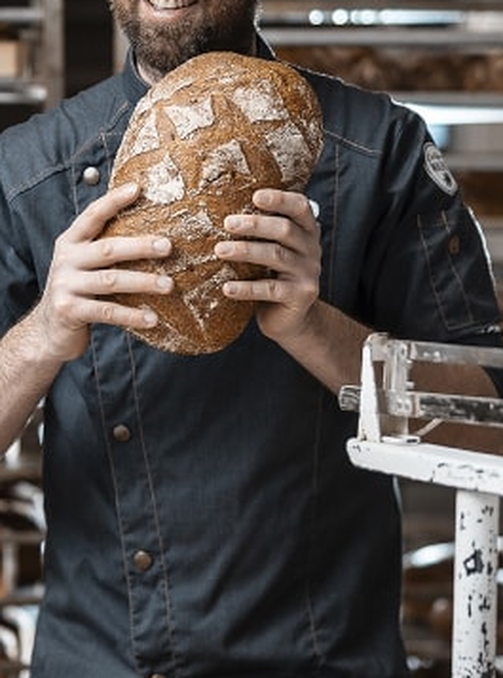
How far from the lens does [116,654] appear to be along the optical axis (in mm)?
1864

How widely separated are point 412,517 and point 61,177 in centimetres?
276

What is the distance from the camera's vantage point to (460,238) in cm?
191

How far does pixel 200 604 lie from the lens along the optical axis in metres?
1.83

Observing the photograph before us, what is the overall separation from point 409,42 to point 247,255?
6.81 feet

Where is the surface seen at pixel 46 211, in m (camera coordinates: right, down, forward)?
(-0.23, -0.14, 1.91)

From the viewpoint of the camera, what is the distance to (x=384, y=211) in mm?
1903

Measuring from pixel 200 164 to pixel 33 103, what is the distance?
223 cm

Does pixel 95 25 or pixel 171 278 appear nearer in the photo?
pixel 171 278

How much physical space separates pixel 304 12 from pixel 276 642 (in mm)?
1837

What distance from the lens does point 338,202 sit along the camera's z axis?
1.89m

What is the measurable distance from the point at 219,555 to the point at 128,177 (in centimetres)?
46

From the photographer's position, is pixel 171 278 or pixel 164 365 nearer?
pixel 171 278

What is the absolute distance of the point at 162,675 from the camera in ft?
6.03

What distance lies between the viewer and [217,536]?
1835mm

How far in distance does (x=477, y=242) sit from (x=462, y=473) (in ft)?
2.32

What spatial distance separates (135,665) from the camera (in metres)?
1.85

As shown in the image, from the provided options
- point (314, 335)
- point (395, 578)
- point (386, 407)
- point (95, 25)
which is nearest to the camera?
point (386, 407)

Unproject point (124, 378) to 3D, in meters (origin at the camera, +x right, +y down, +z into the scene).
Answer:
(-0.14, 0.04, 1.85)

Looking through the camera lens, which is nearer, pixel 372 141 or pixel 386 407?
pixel 386 407

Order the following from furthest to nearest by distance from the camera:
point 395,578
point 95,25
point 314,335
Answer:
1. point 95,25
2. point 395,578
3. point 314,335

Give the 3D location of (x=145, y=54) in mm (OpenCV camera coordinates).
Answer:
(-111, -296, 1806)

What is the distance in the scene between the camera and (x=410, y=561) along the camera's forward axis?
12.4 feet
